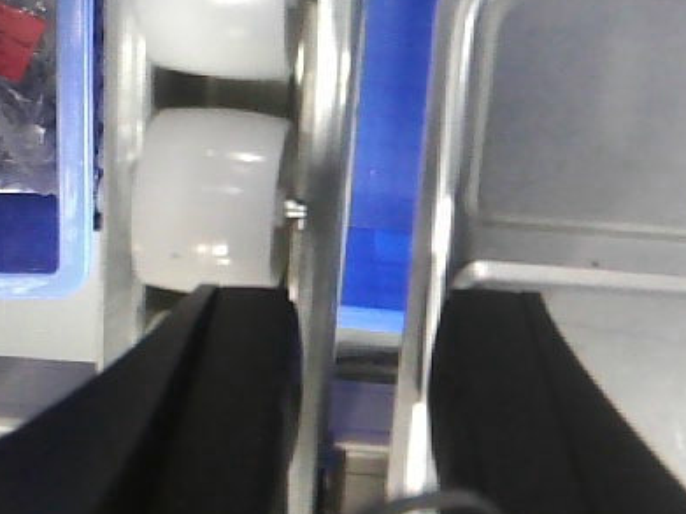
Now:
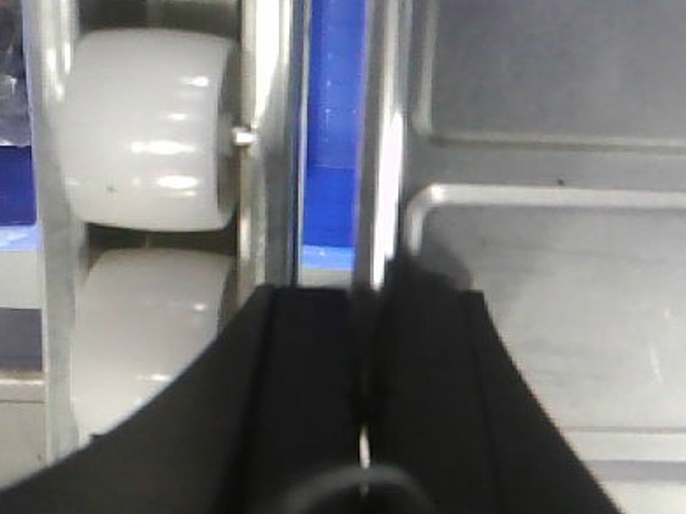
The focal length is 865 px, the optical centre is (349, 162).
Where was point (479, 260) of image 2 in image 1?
hidden
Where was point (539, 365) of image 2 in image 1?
hidden
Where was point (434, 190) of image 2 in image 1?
[478, 266]
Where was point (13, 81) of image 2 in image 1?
[41, 131]
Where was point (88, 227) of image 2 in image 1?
[147, 289]
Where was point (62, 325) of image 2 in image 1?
hidden
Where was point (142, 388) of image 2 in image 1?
hidden
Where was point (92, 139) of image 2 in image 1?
[159, 209]
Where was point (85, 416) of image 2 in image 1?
hidden
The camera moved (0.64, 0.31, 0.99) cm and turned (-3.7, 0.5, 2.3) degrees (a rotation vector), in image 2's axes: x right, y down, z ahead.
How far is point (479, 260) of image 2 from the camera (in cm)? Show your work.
Match in image 1: hidden, so can't triangulate
Depth ~ 12.1 cm
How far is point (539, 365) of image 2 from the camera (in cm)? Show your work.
Match in image 1: hidden, so can't triangulate
Depth ~ 12.6 cm
